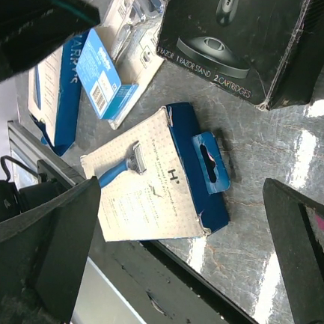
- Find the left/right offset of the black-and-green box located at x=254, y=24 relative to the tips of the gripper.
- Right: 3.9 cm.
